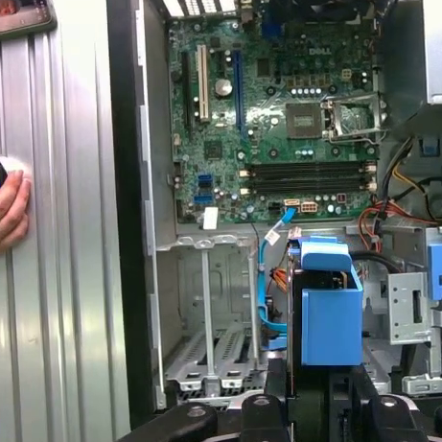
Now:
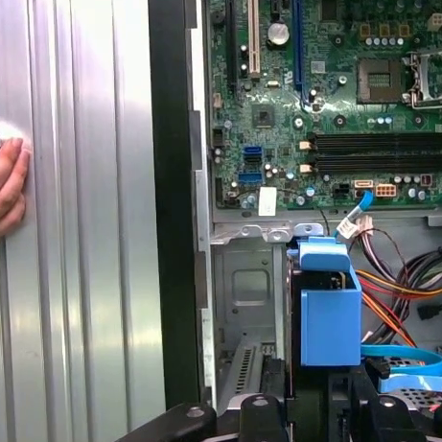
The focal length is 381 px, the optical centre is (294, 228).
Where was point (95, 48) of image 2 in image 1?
[82, 99]
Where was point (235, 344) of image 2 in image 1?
[194, 331]
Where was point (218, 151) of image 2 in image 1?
[177, 179]
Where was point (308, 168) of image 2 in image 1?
[246, 191]
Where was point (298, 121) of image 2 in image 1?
[240, 154]
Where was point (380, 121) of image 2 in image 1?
[304, 152]
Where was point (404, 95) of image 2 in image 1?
[323, 132]
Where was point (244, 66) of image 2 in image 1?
[196, 113]
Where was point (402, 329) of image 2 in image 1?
hidden
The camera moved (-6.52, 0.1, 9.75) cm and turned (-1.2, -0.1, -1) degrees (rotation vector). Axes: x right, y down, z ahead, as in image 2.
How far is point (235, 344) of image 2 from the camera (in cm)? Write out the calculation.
In image 1: (194, 331)
Lens distortion: small
With the camera's turn undone = (194, 331) rotated by (1.2, 0.1, 1) degrees = (194, 321)
Shift in x = 194 − 235 = -41 px
Pixels from centre = 194 − 294 = -100 px
Depth = (focal length × move right − pixels from centre × move ahead) ÷ shift = (381 × (-6.52) − (-100) × 9.75) ÷ (-41) = (-2484.12 − (-975)) ÷ (-41) = -1509.12 ÷ (-41) = 36.8 cm
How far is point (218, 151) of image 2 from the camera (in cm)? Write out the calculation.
In image 1: (177, 179)
Lens distortion: small
With the camera's turn undone = (177, 179) rotated by (1.2, 0.1, 1) degrees = (178, 169)
Shift in x = 178 − 218 = -40 px
Pixels from centre = 178 − 294 = -116 px
Depth = (focal length × move right − pixels from centre × move ahead) ÷ shift = (381 × (-6.52) − (-116) × 9.75) ÷ (-40) = (-2484.12 − (-1131)) ÷ (-40) = -1353.12 ÷ (-40) = 33.8 cm
